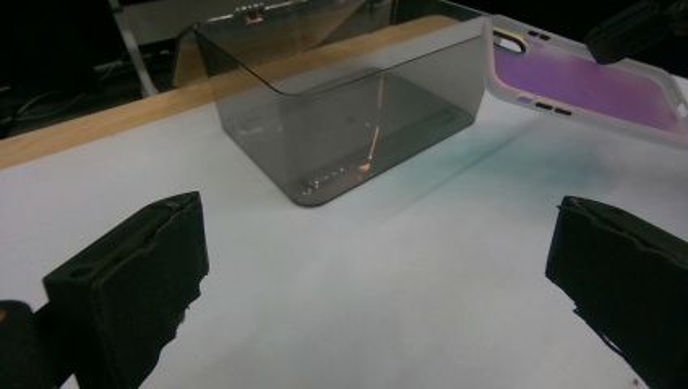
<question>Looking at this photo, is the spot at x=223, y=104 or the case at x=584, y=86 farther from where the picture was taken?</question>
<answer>Between the spot at x=223, y=104 and the case at x=584, y=86, the greater distance from the camera belongs to the spot at x=223, y=104.</answer>
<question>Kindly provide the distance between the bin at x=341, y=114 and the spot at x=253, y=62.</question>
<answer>The Euclidean distance from the bin at x=341, y=114 to the spot at x=253, y=62 measures 18.3 centimeters.</answer>
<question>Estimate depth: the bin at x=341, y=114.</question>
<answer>The distance between the lens and the bin at x=341, y=114 is 23.6 centimeters.</answer>
